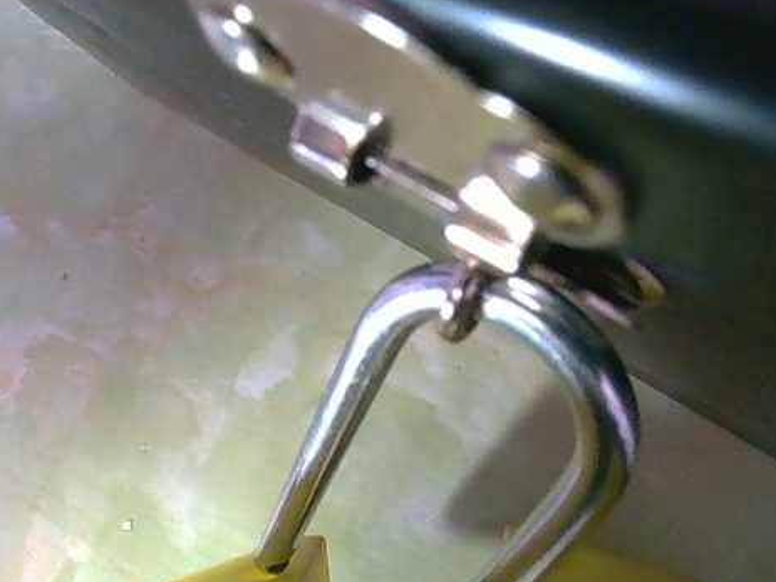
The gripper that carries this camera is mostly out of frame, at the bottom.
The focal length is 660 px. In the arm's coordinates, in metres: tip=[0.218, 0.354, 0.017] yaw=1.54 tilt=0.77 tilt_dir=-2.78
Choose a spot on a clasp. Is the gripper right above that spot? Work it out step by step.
Clasp: pixel (399, 156)
Going straight down, the gripper lands at: (431, 558)
Error right in the picture ≈ 0.019 m, after correcting for the viewing angle (in raw pixels, the point is left of the landing spot)
Error up in the picture ≈ 0.034 m
Picture right, in the arm's axes = (cos(yaw), sin(yaw)) = (cos(1.54), sin(1.54)) = (0.031, 1.000)
Picture up, in the arm's axes = (-sin(yaw), cos(yaw)) = (-1.000, 0.031)
Move = error right × picture right + error up × picture up = 0.019 × (0.031, 1.000) + 0.034 × (-1.000, 0.031) = (-0.033, 0.020) m
Target = tip + move = (0.218, 0.354) + (-0.033, 0.020) = (0.185, 0.374) m
Distance to move = √((-0.033)² + 0.020²) = 0.039 m
Lined up (within 0.02 m)? 0.039 ≥ 0.02, so no
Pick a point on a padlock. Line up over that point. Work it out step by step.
Padlock: pixel (336, 426)
Going straight down, the gripper lands at: (431, 558)
Error right in the picture ≈ 0.007 m, after correcting for the viewing angle (in raw pixels, the point is left of the landing spot)
Error up in the picture ≈ 0.016 m
Picture right, in the arm's axes = (cos(yaw), sin(yaw)) = (cos(1.54), sin(1.54)) = (0.031, 1.000)
Picture up, in the arm's axes = (-sin(yaw), cos(yaw)) = (-1.000, 0.031)
Move = error right × picture right + error up × picture up = 0.007 × (0.031, 1.000) + 0.016 × (-1.000, 0.031) = (-0.016, 0.007) m
Target = tip + move = (0.218, 0.354) + (-0.016, 0.007) = (0.202, 0.361) m
Distance to move = √((-0.016)² + 0.007²) = 0.017 m
Lined up to begin with (within 0.02 m)? 0.017 < 0.02, so yes
